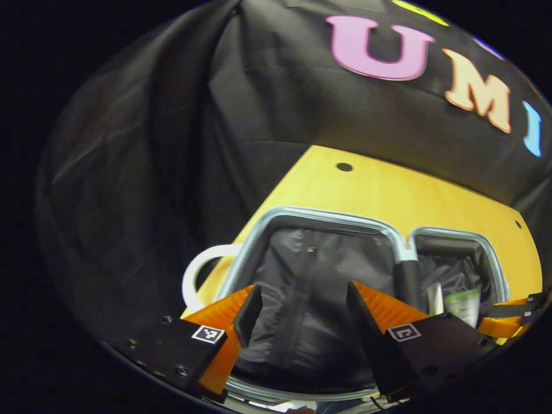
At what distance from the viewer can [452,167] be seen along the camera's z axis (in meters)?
0.411

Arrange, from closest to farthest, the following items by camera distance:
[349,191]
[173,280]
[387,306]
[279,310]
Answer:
[387,306]
[279,310]
[349,191]
[173,280]

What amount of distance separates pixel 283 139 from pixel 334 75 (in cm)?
33.2

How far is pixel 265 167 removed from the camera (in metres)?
0.761

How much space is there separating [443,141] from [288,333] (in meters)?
0.700

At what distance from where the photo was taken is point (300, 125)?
23.06 inches

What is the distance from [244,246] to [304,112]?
530 mm

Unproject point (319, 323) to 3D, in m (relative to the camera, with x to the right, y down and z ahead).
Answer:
(0.047, 0.160, 0.177)

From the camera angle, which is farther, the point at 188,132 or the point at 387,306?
the point at 188,132

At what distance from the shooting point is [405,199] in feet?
1.321

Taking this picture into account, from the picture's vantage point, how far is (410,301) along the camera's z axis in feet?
0.494

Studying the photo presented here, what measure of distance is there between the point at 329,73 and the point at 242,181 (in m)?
0.607

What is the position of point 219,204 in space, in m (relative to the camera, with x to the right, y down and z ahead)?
(-0.243, -0.013, 0.769)

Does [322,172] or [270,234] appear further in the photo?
[322,172]

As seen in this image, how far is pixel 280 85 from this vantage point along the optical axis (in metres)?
0.484

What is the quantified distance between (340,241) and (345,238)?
1.1cm

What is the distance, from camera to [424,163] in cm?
47.0

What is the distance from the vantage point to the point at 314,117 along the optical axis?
21.20 inches

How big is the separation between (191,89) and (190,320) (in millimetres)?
647

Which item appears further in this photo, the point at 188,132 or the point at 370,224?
the point at 188,132

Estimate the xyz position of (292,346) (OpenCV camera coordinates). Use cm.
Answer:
(1.1, 18.6, 15.7)

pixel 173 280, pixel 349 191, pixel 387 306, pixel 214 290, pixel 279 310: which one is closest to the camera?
pixel 387 306

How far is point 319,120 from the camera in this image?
21.35 inches
